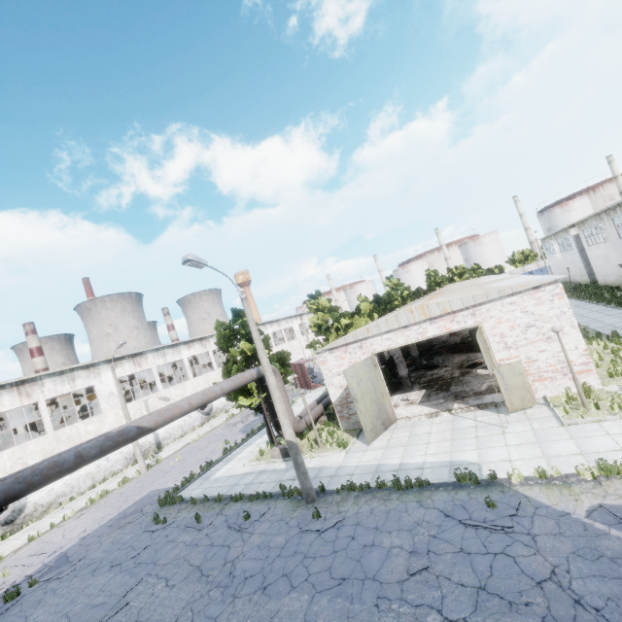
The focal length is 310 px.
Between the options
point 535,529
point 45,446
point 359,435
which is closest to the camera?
point 535,529

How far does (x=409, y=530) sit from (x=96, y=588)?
38.5ft

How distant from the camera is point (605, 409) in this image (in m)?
11.6

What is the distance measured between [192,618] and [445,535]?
24.0 feet

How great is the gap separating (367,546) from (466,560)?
2712 millimetres

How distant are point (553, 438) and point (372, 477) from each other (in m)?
6.65

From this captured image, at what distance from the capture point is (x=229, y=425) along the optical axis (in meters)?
31.0

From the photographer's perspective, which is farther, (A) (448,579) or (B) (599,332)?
(B) (599,332)

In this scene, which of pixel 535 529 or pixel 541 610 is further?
pixel 535 529

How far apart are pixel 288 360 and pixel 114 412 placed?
18664 millimetres

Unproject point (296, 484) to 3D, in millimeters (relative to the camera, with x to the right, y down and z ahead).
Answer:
(-640, 7879, 14125)

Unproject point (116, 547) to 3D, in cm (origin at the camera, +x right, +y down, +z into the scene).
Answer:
(-882, 1071, 1407)

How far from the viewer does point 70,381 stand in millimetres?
26047

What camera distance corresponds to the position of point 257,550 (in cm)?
1050

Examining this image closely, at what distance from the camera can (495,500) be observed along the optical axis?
900cm

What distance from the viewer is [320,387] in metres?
34.3

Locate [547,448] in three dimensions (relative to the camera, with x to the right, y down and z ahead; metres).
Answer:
(8.04, 4.67, 10.57)

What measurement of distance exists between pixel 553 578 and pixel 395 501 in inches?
189

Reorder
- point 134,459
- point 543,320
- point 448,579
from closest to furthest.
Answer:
point 448,579 < point 543,320 < point 134,459

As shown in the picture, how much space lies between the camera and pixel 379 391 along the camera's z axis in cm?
1694

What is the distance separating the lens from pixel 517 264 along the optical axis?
77438 millimetres

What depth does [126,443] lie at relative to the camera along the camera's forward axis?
10195mm
